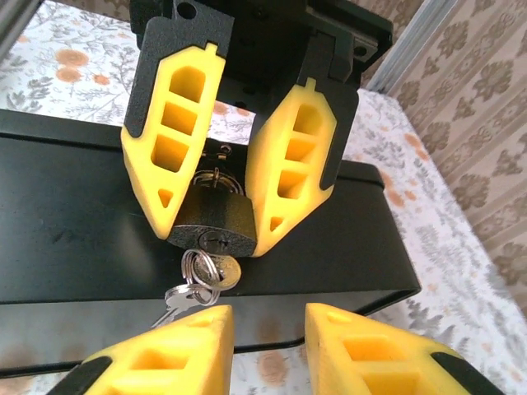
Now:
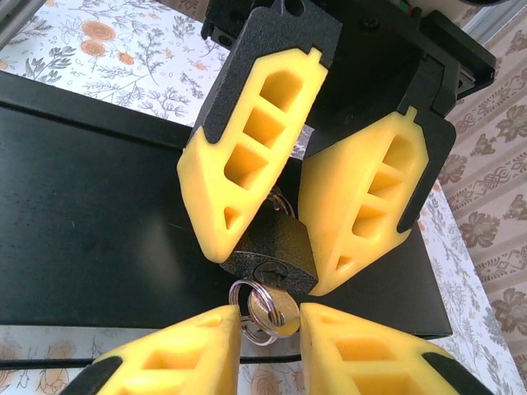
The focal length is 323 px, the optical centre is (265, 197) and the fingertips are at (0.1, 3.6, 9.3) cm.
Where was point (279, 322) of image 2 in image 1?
[218, 277]
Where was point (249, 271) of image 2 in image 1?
[194, 242]
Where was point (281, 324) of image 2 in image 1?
[220, 279]
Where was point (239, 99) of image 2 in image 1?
[151, 97]
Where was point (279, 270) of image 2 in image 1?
[222, 238]
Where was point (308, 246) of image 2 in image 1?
[250, 215]
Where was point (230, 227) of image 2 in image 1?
[167, 206]
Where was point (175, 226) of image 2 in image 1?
[134, 215]
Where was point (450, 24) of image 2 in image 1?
[340, 0]
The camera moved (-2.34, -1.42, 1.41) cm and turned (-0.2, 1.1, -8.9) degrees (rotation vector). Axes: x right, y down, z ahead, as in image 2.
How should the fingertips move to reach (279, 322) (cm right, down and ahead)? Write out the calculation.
Match in image 1: (218, 277)
Lens distortion: small
Without the rotation = (218, 277) rotated by (0.2, -1.1, 8.9) degrees = (200, 267)
Shift in x = 200 - 279 = -79 px
Pixels from centre = 200 - 265 = -65 px
Depth = (focal length * move right - pixels from centre * move ahead) / shift = (323 * (-2.34) - (-65) * 1.41) / (-79) = (-755.82 - (-91.65)) / (-79) = -664.17 / (-79) = 8.4 cm
Right of the camera = (x - centre x) * depth / focal length = (279 - 265) * 8.4 / 323 = 0.4 cm
Down from the camera = (y - centre y) * depth / focal length = (322 - 197) * 8.4 / 323 = 3.3 cm
Offset = (right, down, depth) - fingertips = (0.4, 3.3, 8.4) - (0.1, 3.6, 9.3) = (0.3, -0.3, -0.9) cm
Between the fingers? yes
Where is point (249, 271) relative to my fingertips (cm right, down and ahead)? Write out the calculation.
Match in image 1: (194, 242)
Lens distortion: small
Without the rotation = (194, 242) rotated by (0.2, -1.1, 8.9) degrees = (181, 229)
Shift in x = 181 - 249 = -68 px
Pixels from centre = 181 - 265 = -84 px
Depth = (focal length * move right - pixels from centre * move ahead) / shift = (323 * (-2.34) - (-84) * 1.41) / (-68) = (-755.82 - (-118.44)) / (-68) = -637.38 / (-68) = 9.4 cm
Right of the camera = (x - centre x) * depth / focal length = (249 - 265) * 9.4 / 323 = -0.5 cm
Down from the camera = (y - centre y) * depth / focal length = (271 - 197) * 9.4 / 323 = 2.2 cm
Offset = (right, down, depth) - fingertips = (-0.5, 2.2, 9.4) - (0.1, 3.6, 9.3) = (-0.6, -1.4, 0.1) cm
Between the fingers? maybe
